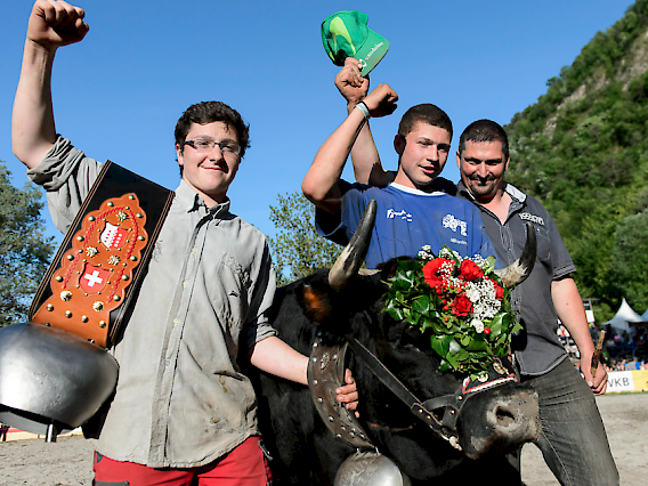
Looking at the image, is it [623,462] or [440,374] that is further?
[623,462]

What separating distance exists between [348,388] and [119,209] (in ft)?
4.54

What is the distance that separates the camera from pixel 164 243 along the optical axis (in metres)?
2.34

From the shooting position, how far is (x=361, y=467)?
2.42m

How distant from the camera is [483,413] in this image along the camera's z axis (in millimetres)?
2073

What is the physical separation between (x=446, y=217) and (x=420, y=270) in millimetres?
696

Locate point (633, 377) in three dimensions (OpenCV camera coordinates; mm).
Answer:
(12713, 5505, 21278)

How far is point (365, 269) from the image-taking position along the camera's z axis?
2671 millimetres

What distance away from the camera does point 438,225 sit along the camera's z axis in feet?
9.83

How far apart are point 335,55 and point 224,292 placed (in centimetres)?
194

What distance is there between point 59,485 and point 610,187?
8268cm

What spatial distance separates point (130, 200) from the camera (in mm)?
2356

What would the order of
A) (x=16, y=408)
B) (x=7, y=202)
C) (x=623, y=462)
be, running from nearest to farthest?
(x=16, y=408)
(x=623, y=462)
(x=7, y=202)

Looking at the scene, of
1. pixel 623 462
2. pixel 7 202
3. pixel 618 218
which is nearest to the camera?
pixel 623 462

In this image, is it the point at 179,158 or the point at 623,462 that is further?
the point at 623,462

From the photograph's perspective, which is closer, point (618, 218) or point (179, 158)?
point (179, 158)

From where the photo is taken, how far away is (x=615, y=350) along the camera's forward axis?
3377cm

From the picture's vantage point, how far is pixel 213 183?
2.50 meters

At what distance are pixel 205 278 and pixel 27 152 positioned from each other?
95 centimetres

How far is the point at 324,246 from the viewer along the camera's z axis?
1751 centimetres

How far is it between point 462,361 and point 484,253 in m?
1.04

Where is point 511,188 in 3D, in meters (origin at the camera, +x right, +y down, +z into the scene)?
(1.42, -0.41, 3.90)

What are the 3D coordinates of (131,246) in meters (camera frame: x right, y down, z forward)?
(-0.86, 0.02, 2.24)
